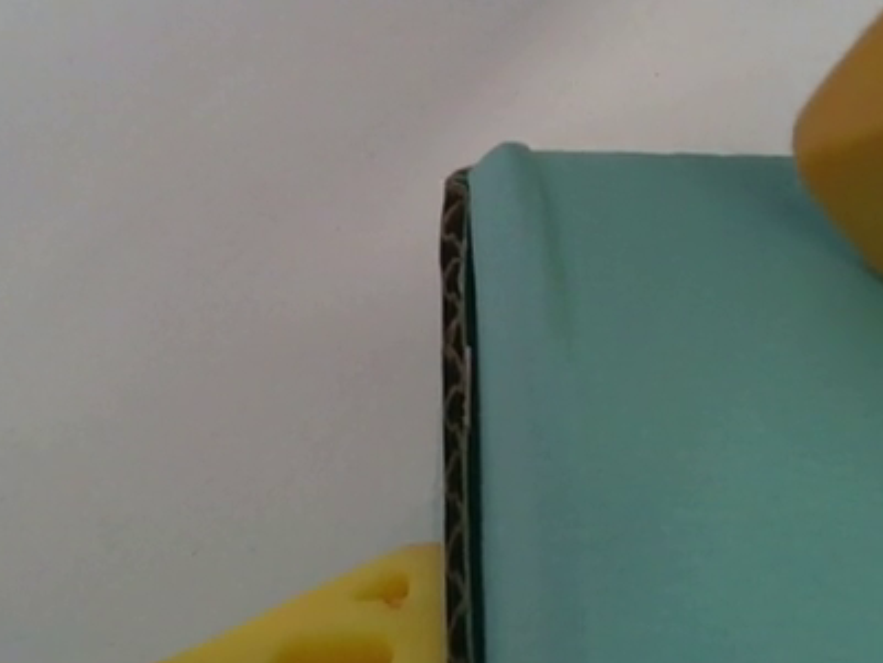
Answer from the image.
Is the card at (762, 472) less than 2 cm from where the fingers end? Return a boolean.
false
